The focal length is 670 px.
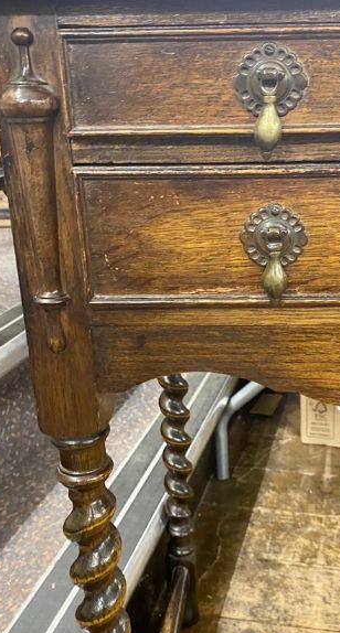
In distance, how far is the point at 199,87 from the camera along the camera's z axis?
1.55 feet

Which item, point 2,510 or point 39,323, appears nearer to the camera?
point 39,323

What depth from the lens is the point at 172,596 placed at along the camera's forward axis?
994 mm

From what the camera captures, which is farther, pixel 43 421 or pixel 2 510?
pixel 2 510

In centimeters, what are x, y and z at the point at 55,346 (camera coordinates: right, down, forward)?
(-9, 2, 53)

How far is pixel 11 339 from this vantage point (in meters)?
1.03

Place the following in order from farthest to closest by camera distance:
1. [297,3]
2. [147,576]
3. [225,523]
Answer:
[225,523]
[147,576]
[297,3]

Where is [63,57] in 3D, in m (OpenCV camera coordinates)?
(-0.07, -0.18, 0.47)

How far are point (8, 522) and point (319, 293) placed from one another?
694 millimetres

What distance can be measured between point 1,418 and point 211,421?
421 millimetres

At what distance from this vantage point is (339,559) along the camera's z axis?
1221 mm

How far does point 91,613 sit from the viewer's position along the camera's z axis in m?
0.59

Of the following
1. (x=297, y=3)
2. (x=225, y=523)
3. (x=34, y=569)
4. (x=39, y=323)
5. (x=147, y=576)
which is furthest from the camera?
(x=225, y=523)

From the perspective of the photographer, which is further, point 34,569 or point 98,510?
point 34,569

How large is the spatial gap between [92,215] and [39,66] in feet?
0.36

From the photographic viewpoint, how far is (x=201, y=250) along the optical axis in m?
0.51

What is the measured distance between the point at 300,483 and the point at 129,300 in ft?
3.50

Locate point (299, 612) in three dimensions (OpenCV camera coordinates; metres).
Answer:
(0.22, 0.50, 1.11)

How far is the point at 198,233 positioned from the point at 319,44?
151 millimetres

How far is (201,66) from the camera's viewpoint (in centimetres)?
47

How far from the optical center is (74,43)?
1.54ft

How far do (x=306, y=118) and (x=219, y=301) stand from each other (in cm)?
15

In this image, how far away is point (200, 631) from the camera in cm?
109
